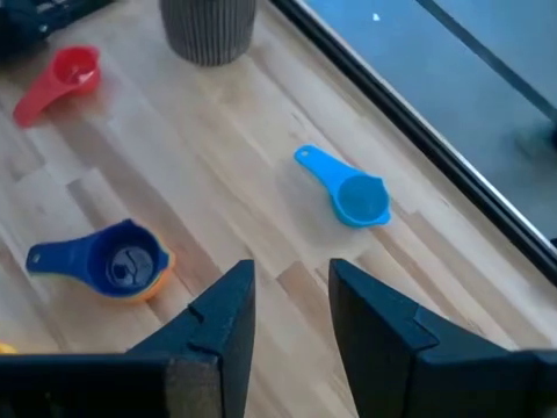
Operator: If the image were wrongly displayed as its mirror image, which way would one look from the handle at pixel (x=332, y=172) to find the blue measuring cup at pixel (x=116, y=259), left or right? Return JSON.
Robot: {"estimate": "right"}
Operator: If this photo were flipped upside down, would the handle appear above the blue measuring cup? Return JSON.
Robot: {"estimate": "no"}
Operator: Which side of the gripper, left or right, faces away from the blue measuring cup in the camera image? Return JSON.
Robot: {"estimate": "right"}
